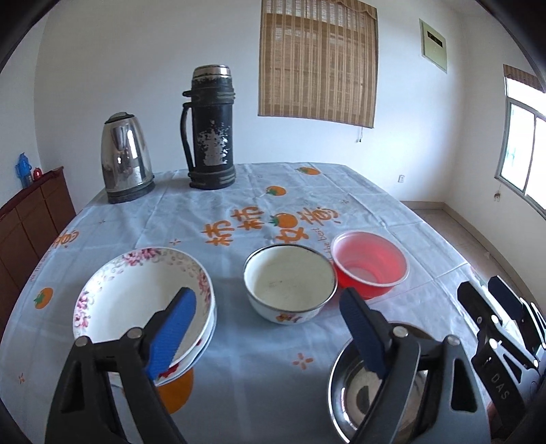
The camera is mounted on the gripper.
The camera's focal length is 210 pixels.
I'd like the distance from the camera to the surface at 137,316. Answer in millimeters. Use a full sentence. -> From the lens, the surface at 137,316 is about 198 millimeters away.
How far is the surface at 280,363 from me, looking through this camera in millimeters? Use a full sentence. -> In this image, the depth of the surface at 280,363 is roughly 185 millimeters.
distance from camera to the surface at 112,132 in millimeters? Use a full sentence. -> The picture puts the surface at 112,132 at a depth of 382 millimeters.
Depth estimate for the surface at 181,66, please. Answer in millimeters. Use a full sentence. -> The distance between the lens and the surface at 181,66 is 1196 millimeters.
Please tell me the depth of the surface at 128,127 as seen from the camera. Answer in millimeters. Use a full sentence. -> The surface at 128,127 sits 411 millimeters from the camera.
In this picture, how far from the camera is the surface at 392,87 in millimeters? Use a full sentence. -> The surface at 392,87 sits 1518 millimeters from the camera.
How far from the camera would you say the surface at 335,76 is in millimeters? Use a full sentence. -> The distance between the lens and the surface at 335,76 is 1458 millimeters.
